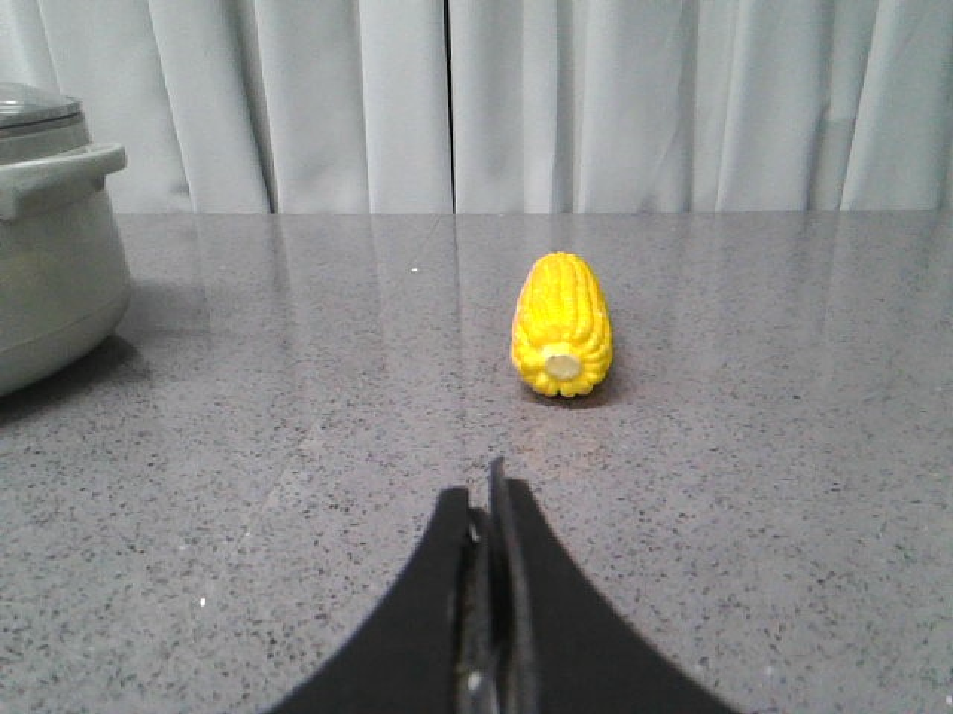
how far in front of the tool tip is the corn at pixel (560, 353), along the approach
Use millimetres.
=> about 228 millimetres
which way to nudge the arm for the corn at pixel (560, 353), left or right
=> right
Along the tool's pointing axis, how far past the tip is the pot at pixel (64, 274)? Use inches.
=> about 10.6 inches
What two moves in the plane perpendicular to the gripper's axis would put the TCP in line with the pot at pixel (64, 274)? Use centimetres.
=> 21.4 centimetres left, 3.1 centimetres down
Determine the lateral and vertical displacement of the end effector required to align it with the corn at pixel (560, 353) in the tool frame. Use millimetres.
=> 38 millimetres right, 58 millimetres down
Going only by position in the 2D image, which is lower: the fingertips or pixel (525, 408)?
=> the fingertips
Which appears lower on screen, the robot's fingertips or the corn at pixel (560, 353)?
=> the robot's fingertips
